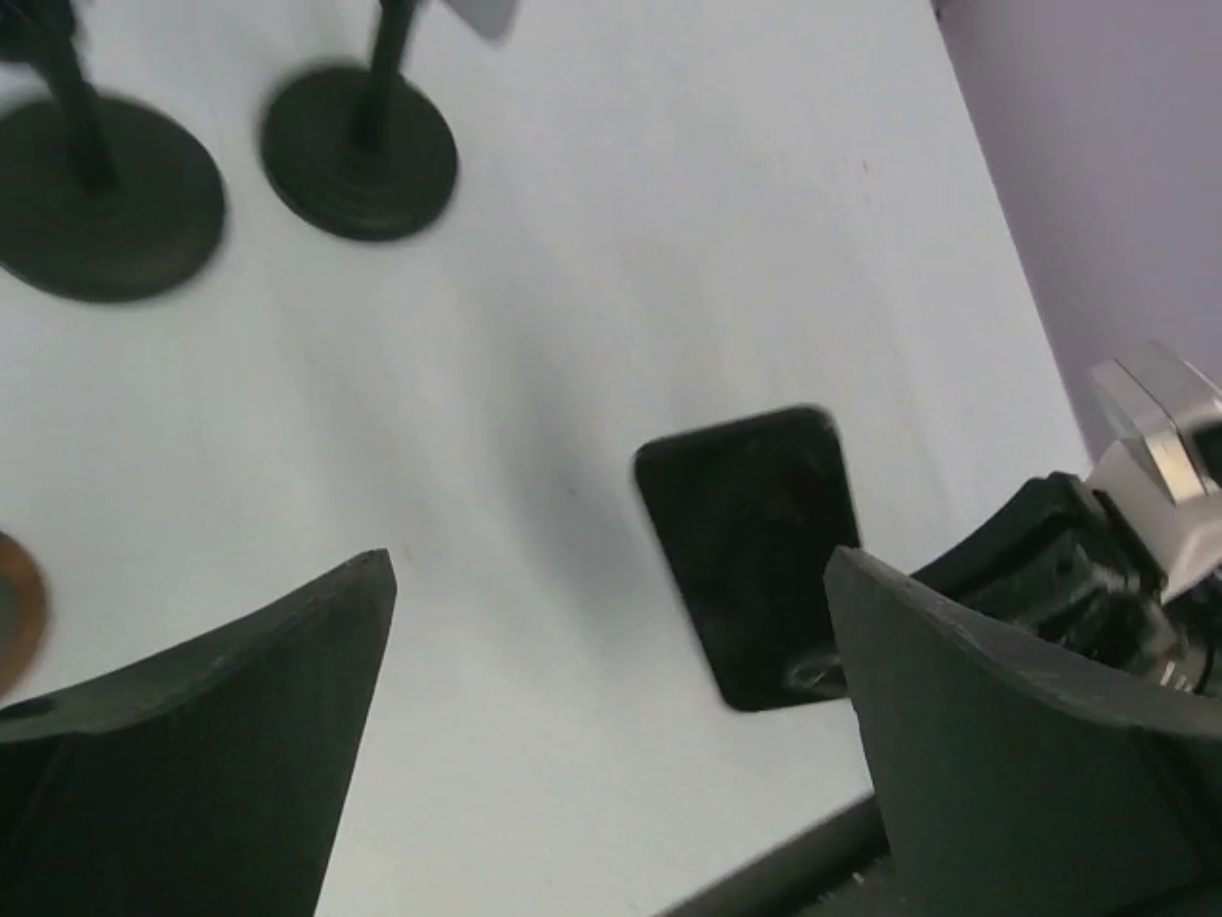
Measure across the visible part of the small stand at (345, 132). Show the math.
Real size: about 10.8 cm
Edges: (263, 155), (436, 107)
Size in the image = sqrt((436 - 263)^2 + (155 - 107)^2) = 180 px
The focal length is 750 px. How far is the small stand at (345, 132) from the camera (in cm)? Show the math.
Distance from the camera = focal length * real size / size in the image = 750 * 10.8 / 180 = 45.0 cm
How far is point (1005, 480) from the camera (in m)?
0.644
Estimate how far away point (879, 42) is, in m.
0.694
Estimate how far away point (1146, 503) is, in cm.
25.0
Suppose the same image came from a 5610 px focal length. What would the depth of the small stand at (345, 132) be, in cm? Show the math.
Distance from the camera = focal length * real size / size in the image = 5610 * 10.8 / 180 = 336.6 cm
